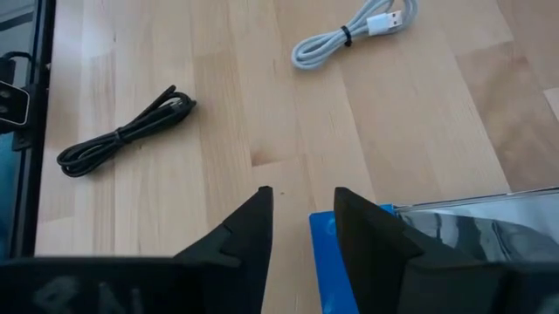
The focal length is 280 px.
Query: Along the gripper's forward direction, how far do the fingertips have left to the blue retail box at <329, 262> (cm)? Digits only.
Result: 2.1
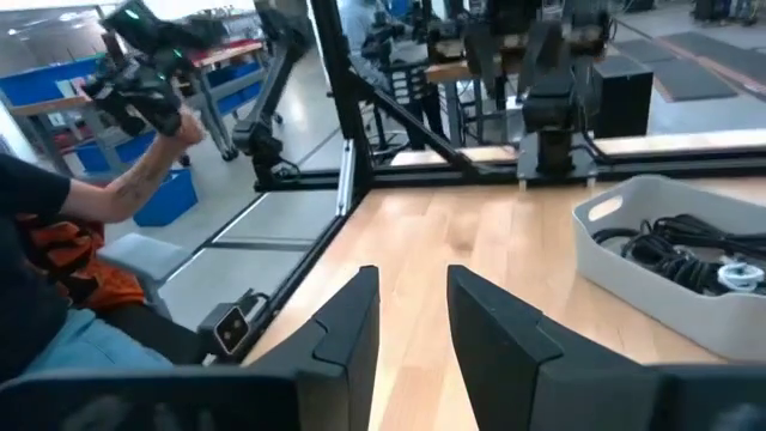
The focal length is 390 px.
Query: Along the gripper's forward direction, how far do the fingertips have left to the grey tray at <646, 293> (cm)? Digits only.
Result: 23.1
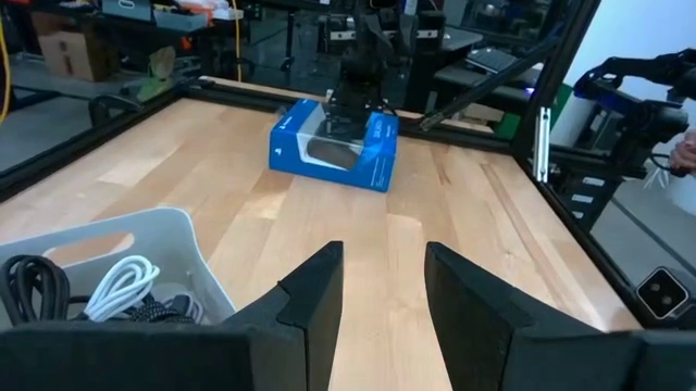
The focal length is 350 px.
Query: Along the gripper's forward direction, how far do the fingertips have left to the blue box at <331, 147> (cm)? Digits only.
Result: 43.3
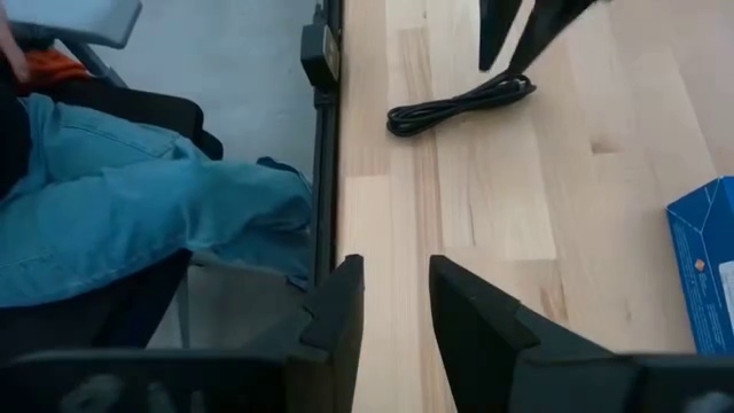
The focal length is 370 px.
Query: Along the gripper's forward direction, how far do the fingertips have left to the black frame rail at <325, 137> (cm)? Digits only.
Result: 26.8
